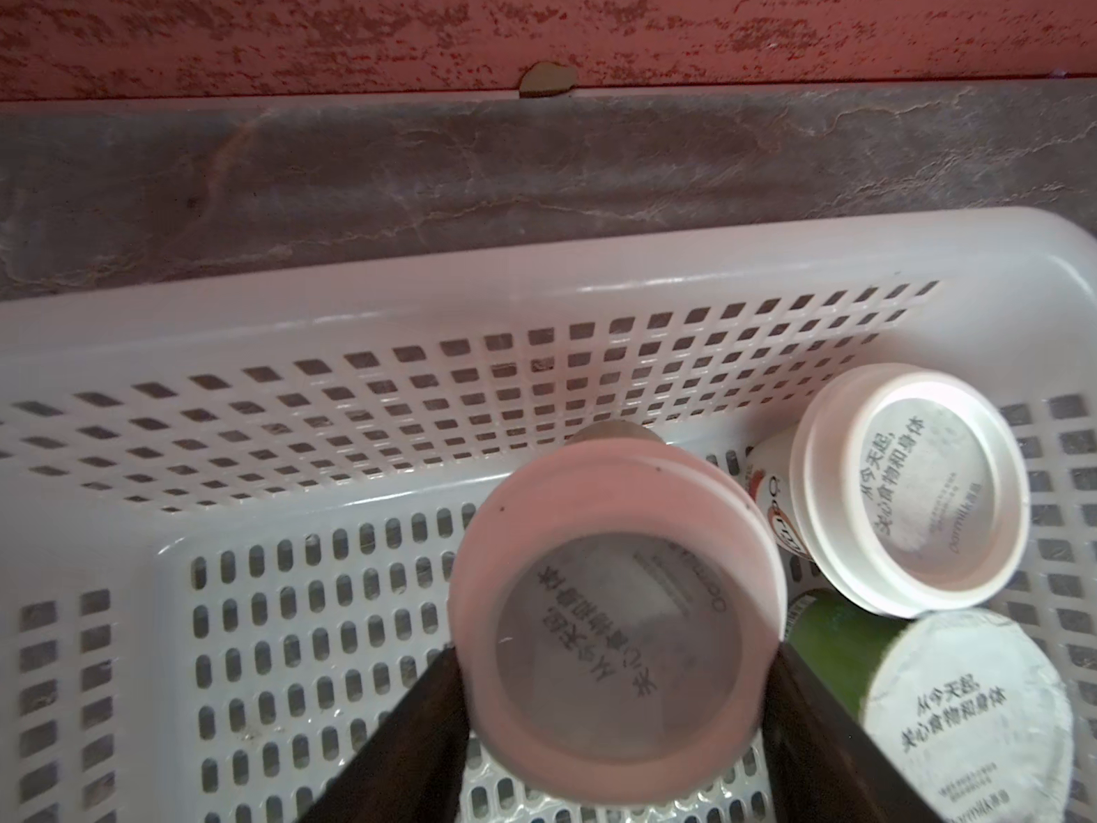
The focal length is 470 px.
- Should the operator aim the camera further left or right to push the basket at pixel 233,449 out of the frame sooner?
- right
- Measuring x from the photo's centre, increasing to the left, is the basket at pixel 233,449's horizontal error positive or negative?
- positive
